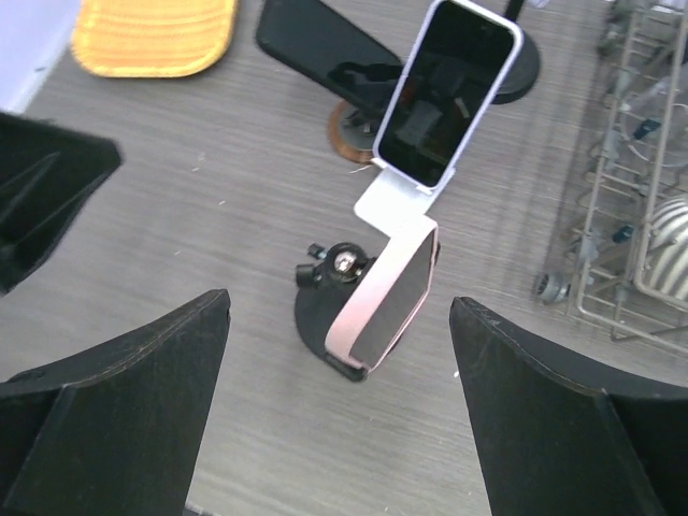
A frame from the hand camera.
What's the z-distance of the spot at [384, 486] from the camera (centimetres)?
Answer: 37.3
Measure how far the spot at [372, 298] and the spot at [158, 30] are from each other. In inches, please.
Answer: 21.3
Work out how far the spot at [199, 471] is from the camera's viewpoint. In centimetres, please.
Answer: 38.3
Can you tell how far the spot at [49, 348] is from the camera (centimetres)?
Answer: 42.4
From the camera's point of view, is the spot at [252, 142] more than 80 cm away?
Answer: no
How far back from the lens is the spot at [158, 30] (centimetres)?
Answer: 53.7
